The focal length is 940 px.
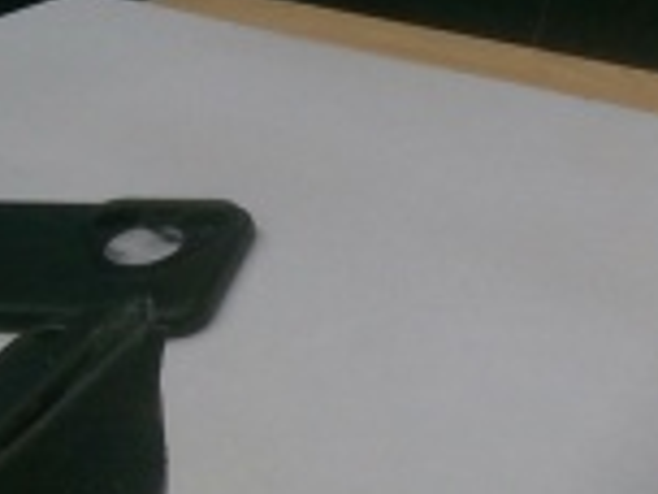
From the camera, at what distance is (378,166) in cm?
42.2

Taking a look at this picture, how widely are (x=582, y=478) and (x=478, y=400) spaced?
0.044 metres

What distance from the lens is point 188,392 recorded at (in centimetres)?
30.1

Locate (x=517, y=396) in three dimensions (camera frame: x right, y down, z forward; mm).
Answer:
(58, 46, 280)

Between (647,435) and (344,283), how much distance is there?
12.7cm

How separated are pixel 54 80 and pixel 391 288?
293 mm

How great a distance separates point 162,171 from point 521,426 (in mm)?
229

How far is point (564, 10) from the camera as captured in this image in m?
1.615

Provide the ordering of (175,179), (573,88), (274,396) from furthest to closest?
(573,88), (175,179), (274,396)

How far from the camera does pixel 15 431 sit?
0.074 meters

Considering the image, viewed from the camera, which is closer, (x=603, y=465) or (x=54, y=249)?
(x=603, y=465)

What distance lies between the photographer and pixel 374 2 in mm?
1660

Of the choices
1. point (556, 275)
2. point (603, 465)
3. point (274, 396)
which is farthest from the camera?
point (556, 275)

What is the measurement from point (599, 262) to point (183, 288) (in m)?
0.149

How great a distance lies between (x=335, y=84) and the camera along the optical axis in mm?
507

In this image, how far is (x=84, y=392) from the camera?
81 mm

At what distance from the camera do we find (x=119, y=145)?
0.467 meters

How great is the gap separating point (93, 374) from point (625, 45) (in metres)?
1.914

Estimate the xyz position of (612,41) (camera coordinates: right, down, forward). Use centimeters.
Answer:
(55.4, -40.0, 179.3)

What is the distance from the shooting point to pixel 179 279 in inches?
13.43

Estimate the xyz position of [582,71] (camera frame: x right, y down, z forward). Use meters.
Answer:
(0.149, -0.103, 0.543)

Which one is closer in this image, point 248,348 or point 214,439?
point 214,439
